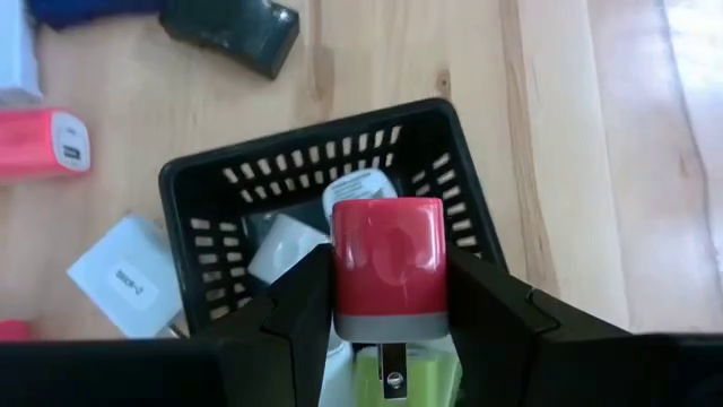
the red charger block at (388,231) aperture needed:
27 millimetres
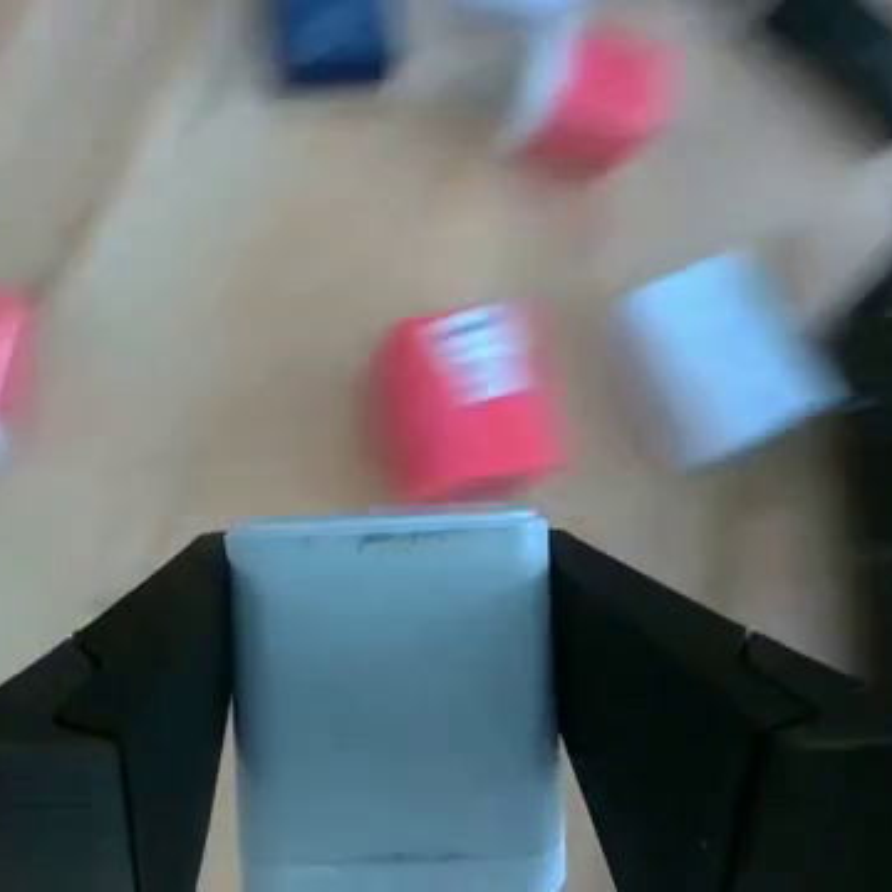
the white block at (739,382) aperture needed:
40 millimetres
